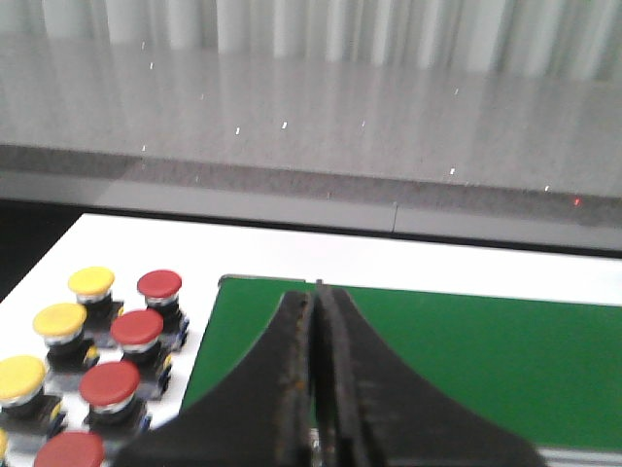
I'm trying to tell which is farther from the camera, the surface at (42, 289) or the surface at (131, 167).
the surface at (131, 167)
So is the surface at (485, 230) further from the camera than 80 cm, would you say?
no
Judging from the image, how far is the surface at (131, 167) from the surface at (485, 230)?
46.0 cm
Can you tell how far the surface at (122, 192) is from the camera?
62.9 cm
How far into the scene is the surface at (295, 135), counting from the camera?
68.0 cm
